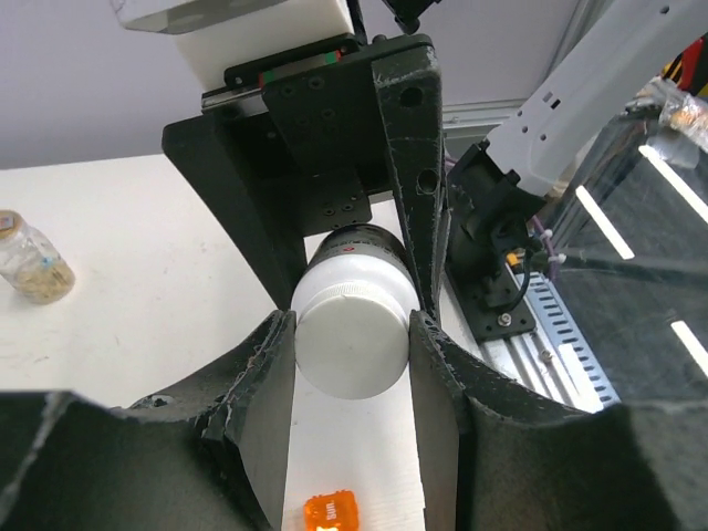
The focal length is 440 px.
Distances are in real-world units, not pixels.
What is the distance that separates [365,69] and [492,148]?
0.272 metres

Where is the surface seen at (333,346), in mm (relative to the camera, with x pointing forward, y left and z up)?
(142, 7, -25)

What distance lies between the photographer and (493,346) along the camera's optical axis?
0.448 metres

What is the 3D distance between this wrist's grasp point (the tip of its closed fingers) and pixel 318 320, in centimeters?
1.5

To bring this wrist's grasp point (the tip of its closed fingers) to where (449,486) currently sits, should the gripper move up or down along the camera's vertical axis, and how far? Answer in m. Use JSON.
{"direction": "down", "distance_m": 0.021}

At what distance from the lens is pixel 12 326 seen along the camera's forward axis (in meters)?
0.428

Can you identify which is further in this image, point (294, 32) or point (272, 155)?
point (272, 155)

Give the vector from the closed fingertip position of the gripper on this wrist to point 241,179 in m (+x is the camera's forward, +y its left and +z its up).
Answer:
(0.012, 0.042, 0.051)

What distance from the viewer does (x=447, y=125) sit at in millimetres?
675

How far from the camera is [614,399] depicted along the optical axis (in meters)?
0.419

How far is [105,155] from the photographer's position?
2.027ft

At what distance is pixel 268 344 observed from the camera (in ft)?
0.357

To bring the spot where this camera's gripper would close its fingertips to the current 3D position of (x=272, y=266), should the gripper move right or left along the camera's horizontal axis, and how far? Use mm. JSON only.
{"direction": "left", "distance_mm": 34}

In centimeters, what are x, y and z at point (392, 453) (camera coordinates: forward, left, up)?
(37.8, -3.3, -16.0)

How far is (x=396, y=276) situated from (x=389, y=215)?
394 millimetres

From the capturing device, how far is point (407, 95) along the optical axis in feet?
0.462

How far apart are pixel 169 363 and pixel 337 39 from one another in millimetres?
360

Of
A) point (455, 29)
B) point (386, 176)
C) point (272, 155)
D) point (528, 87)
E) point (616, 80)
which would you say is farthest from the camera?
point (528, 87)

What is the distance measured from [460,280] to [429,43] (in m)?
0.368

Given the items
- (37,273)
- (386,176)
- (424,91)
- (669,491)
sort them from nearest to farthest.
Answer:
(669,491) < (424,91) < (386,176) < (37,273)

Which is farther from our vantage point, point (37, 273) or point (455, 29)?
point (455, 29)

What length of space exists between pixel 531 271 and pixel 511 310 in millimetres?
76

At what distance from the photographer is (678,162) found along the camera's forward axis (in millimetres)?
648

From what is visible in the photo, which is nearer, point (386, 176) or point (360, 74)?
point (360, 74)

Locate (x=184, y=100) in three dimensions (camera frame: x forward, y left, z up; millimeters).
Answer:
(587, 232, 232)

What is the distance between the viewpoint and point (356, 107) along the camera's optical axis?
0.160 metres

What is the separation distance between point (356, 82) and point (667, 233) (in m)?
0.576
